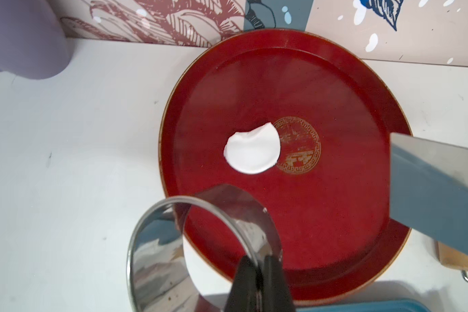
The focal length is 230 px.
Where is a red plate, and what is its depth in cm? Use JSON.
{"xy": [295, 84], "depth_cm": 31.8}
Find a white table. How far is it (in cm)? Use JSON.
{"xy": [47, 183], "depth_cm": 22.6}
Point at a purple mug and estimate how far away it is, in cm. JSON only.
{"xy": [6, 23], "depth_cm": 19.3}
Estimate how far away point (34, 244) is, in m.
0.207
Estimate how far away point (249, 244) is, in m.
0.089
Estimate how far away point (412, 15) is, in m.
0.326
